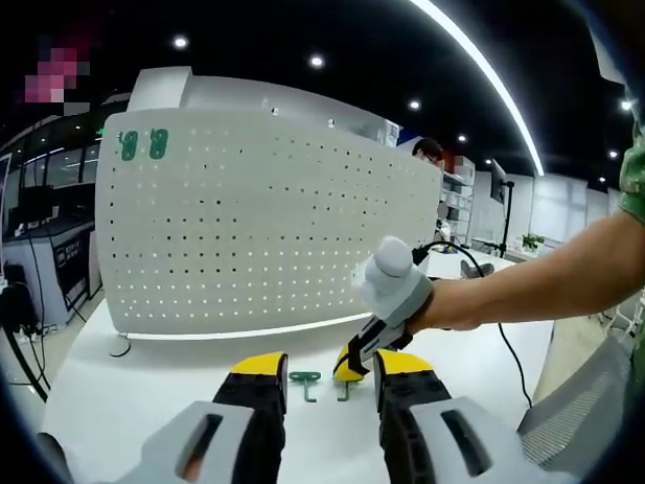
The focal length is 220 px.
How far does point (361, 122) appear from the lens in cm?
311.6

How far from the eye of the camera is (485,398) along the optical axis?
0.20m

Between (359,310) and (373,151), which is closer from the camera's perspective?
(373,151)

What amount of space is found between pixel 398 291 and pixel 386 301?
0.63 inches

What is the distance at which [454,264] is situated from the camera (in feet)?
3.41

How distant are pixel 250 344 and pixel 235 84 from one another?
3.08 meters

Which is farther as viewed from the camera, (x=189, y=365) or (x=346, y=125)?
(x=346, y=125)

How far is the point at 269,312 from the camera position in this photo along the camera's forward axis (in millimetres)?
365

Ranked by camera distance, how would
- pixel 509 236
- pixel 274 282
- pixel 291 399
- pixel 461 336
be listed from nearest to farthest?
pixel 291 399 < pixel 274 282 < pixel 461 336 < pixel 509 236

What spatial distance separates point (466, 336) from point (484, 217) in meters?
5.13

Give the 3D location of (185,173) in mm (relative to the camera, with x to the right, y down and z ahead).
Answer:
(-193, -99, 258)

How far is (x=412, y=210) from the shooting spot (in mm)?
467

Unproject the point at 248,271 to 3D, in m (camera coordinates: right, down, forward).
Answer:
(-0.117, 0.046, 0.334)

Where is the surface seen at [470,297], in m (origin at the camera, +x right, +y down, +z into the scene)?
(0.147, 0.054, 0.178)

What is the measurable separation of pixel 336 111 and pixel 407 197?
3068 millimetres

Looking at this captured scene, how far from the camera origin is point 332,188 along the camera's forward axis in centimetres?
36.8

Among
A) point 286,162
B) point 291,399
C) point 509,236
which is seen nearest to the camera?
point 291,399

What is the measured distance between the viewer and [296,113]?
8.691ft

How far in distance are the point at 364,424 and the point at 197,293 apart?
0.30 m

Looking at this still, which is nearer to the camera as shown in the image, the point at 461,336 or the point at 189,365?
the point at 189,365

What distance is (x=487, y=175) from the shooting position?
417.9 cm

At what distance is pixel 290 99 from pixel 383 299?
313.9cm

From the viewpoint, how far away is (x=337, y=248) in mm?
398
